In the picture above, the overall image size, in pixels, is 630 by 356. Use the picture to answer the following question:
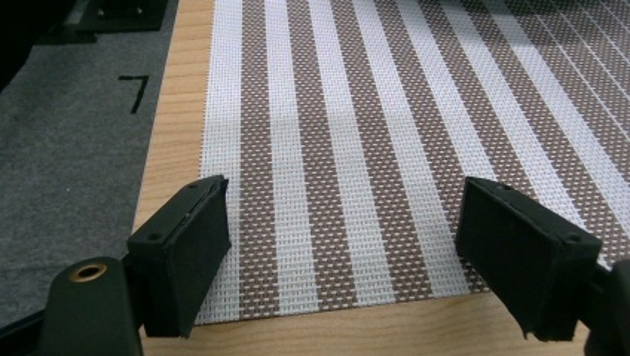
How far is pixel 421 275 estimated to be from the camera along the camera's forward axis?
0.098 meters

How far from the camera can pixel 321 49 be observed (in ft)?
0.485

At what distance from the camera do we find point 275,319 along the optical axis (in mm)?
92

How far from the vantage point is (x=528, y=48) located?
0.489ft

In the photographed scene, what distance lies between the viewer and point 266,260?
0.100m

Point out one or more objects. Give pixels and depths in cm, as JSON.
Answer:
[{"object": "striped mat", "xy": [385, 132], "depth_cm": 12.5}]

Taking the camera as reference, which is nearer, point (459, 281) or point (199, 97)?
point (459, 281)

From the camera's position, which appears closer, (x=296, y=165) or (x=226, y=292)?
(x=226, y=292)

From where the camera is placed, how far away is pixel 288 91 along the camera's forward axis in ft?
0.443

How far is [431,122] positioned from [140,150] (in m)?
0.930

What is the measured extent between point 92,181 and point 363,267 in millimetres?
954

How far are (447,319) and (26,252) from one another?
987 millimetres

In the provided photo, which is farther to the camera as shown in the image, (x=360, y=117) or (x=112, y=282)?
(x=360, y=117)

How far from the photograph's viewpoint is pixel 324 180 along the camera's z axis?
0.114 metres

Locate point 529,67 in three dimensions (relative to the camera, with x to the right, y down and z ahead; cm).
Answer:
(9.6, -5.0, 14.3)

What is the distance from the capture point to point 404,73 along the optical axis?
0.140 m

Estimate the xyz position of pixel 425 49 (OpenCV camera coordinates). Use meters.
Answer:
(0.051, -0.059, 0.148)

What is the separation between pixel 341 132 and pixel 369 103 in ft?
0.063
